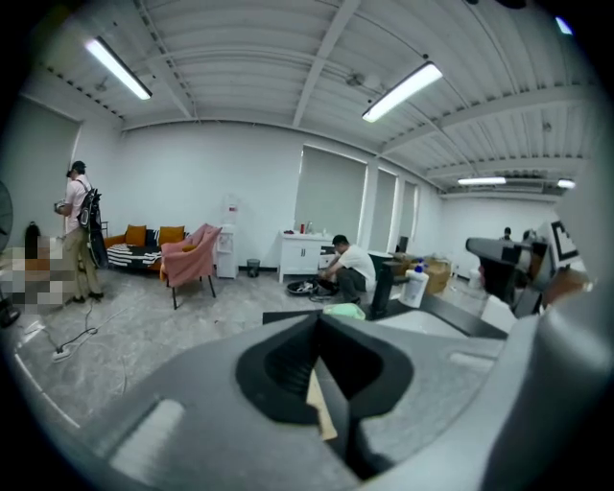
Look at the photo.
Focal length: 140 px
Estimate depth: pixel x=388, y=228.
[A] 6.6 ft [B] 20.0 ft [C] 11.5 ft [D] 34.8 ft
[C]

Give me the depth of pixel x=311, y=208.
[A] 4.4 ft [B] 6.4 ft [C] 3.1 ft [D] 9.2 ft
[D]

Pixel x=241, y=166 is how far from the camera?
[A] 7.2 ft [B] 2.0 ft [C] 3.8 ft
[A]

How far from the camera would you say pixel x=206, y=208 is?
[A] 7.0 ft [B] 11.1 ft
[A]

